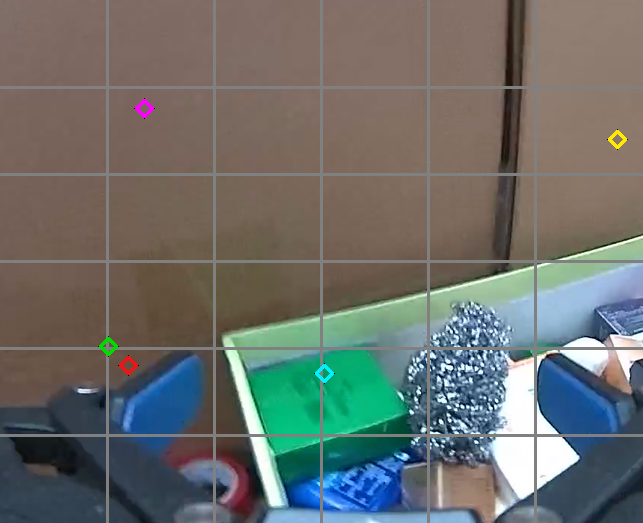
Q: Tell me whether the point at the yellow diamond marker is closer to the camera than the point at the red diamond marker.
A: no
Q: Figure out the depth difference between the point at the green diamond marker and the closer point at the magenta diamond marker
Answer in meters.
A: About 0.040 metres.
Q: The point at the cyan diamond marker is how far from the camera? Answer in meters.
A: Maybe 0.272 metres.
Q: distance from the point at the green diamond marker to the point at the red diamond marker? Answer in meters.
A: Roughly 0.016 metres.
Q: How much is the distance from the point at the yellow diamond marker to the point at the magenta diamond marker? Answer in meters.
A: Estimated: 0.304 metres.
